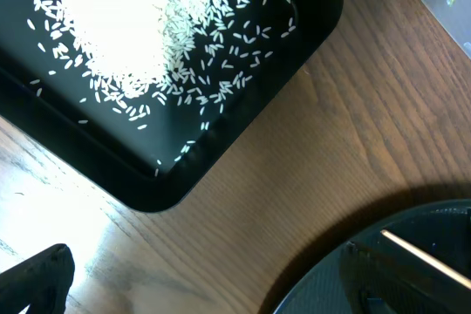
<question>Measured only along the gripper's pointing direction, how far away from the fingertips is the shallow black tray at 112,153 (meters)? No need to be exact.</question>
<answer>0.11 meters from the fingertips.</answer>
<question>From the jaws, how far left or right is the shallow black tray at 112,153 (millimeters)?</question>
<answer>From here, 67 millimeters left.</answer>
